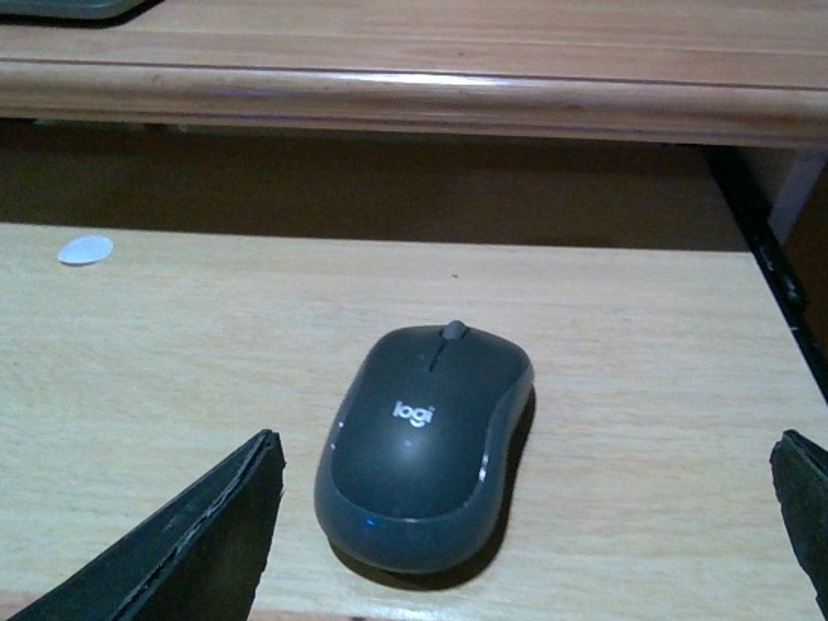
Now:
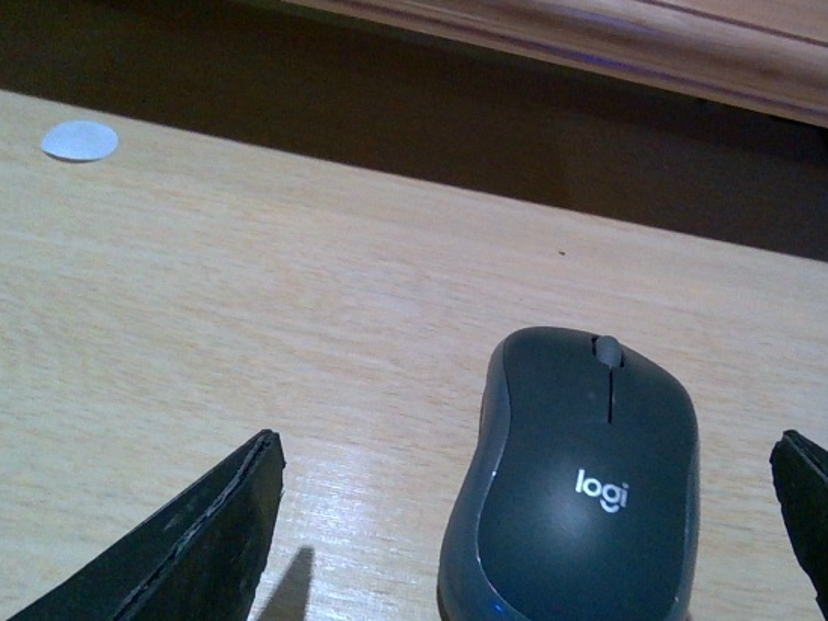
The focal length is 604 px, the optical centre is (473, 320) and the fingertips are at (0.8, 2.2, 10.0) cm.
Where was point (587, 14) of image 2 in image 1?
[421, 93]
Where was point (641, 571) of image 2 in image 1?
[443, 465]
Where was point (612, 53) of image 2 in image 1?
[451, 117]
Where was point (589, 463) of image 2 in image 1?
[406, 397]
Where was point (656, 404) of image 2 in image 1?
[476, 356]
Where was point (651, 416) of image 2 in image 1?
[468, 364]
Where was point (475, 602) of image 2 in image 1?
[330, 505]
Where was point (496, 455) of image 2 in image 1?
[346, 409]
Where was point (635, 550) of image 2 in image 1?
[438, 450]
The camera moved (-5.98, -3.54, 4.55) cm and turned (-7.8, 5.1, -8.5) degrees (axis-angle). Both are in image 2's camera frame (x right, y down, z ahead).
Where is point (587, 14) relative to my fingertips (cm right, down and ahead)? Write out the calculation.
Same point in image 1: (421, 93)
Lens distortion: small
Without the rotation = (421, 93) rotated by (7.8, -5.1, 8.5) degrees = (405, -19)
Parallax in x = 405 - 587 = -182 px
Pixels from centre = 405 - 473 = -68 px
Depth = (focal length × move right - pixels from centre × move ahead) / parallax = (604 × (-5.98) - (-68) × 4.55) / (-182) = (-3611.92 - (-309.4)) / (-182) = -3302.52 / (-182) = 18.1 cm
Right of the camera = (x - centre x) × depth / focal length = (587 - 473) × 18.1 / 604 = 3.4 cm
Down from the camera = (y - centre y) × depth / focal length = (14 - 320) × 18.1 / 604 = -9.2 cm
Offset = (right, down, depth) - fingertips = (3.4, -9.2, 18.1) - (0.8, 2.2, 10.0) = (2.6, -11.4, 8.1) cm
If I closed now, would that point be between the fingertips? no
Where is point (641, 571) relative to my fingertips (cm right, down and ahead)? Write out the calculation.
Same point in image 1: (443, 465)
Lens distortion: small
Without the rotation = (443, 465) rotated by (7.8, -5.1, 8.5) degrees = (375, 372)
Parallax in x = 375 - 641 = -266 px
Pixels from centre = 375 - 473 = -98 px
Depth = (focal length × move right - pixels from centre × move ahead) / parallax = (604 × (-5.98) - (-98) × 4.55) / (-266) = (-3611.92 - (-445.9)) / (-266) = -3166.02 / (-266) = 11.9 cm
Right of the camera = (x - centre x) × depth / focal length = (641 - 473) × 11.9 / 604 = 3.3 cm
Down from the camera = (y - centre y) × depth / focal length = (571 - 320) × 11.9 / 604 = 4.9 cm
Offset = (right, down, depth) - fingertips = (3.3, 4.9, 11.9) - (0.8, 2.2, 10.0) = (2.5, 2.7, 1.9) cm
If I closed now, would that point be between the fingertips? no
